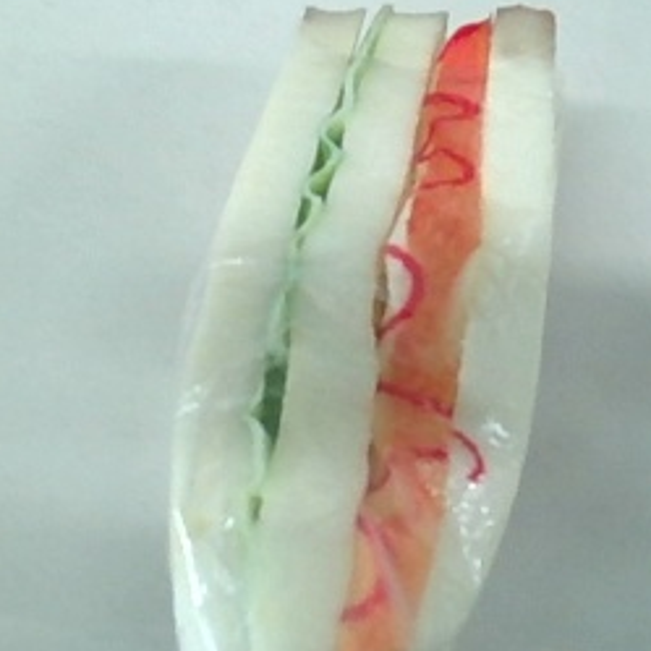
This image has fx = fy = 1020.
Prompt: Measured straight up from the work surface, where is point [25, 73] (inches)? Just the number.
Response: 0.0

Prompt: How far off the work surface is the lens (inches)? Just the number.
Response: 10.2

